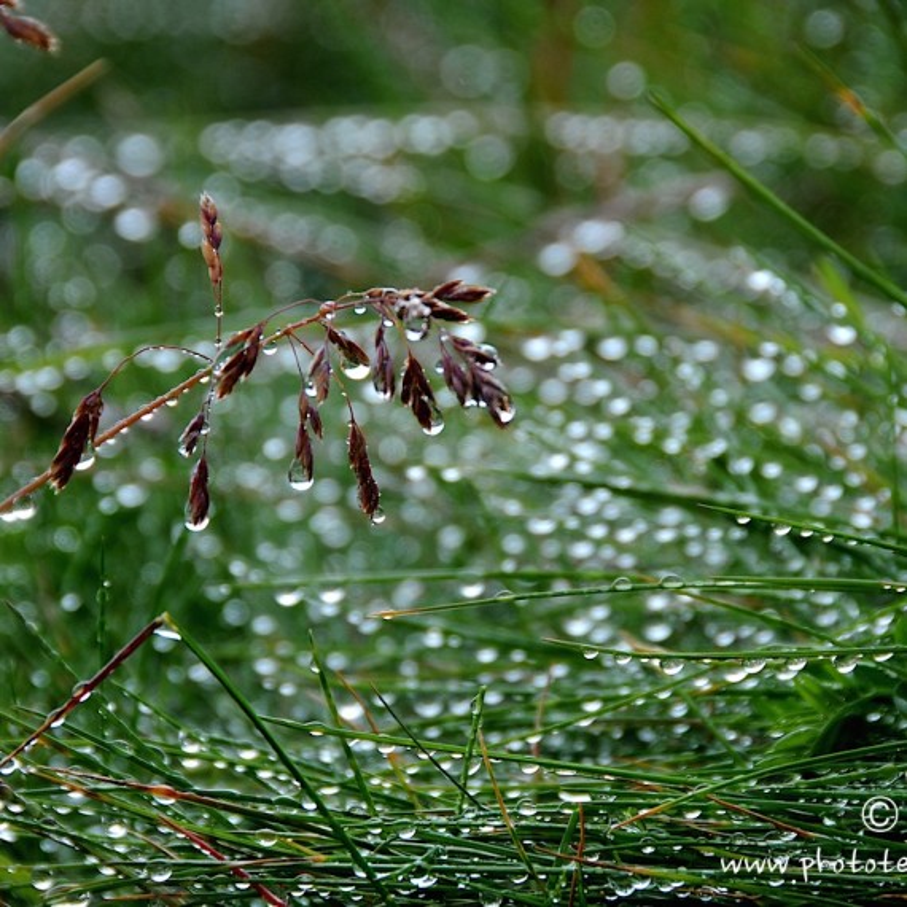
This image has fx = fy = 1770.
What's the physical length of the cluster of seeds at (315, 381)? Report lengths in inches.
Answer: Roughly 1.7in
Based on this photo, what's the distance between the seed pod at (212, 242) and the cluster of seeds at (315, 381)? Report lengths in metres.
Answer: Roughly 0.016m
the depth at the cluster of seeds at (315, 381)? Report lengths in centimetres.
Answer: Roughly 14.3cm
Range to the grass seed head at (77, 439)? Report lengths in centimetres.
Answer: Roughly 14.6cm
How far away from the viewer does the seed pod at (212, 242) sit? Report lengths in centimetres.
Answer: Roughly 14.9cm
